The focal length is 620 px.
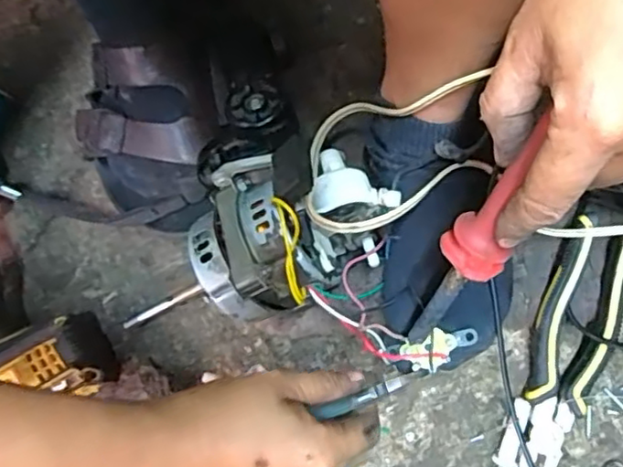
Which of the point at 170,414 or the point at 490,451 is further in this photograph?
the point at 490,451

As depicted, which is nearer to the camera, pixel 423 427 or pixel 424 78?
pixel 424 78

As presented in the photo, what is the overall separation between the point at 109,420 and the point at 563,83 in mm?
228

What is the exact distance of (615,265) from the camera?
376mm

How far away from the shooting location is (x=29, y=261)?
1.740 ft

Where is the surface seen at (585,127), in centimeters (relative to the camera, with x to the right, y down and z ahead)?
(8.7, -3.4, 18.3)

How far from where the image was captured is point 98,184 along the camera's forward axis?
54.7 cm

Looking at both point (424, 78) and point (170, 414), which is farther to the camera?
point (424, 78)

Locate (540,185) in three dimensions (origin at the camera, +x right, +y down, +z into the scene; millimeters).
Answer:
(81, -17, 207)

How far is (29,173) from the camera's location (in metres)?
0.563

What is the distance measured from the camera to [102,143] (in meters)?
0.504

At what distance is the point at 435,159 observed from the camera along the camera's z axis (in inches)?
14.42

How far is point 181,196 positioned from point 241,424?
23.2 cm

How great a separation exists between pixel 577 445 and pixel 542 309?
0.097 meters

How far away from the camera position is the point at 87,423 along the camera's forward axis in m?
0.279

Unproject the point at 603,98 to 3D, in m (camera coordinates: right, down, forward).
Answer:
(0.091, -0.042, 0.180)

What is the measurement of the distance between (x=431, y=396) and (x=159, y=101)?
286 mm

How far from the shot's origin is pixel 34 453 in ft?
0.866

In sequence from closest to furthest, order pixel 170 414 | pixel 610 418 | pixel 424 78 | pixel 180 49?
pixel 170 414
pixel 424 78
pixel 610 418
pixel 180 49

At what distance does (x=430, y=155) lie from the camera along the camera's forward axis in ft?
1.210

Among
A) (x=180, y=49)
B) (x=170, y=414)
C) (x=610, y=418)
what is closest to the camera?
(x=170, y=414)

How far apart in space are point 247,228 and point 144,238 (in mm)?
164

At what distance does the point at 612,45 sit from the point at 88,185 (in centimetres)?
45.1
